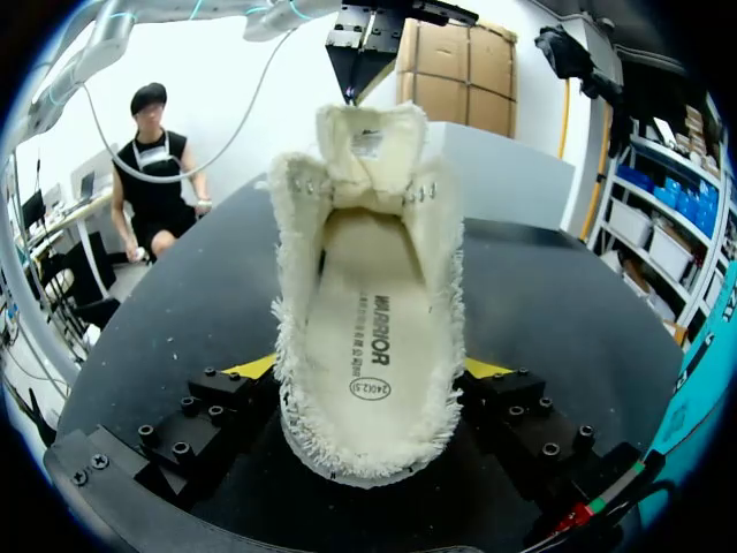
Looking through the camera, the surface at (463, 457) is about eight centimetres away.
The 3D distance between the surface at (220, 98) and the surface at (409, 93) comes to one hundred twenty centimetres.
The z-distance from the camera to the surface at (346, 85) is eleven centimetres.
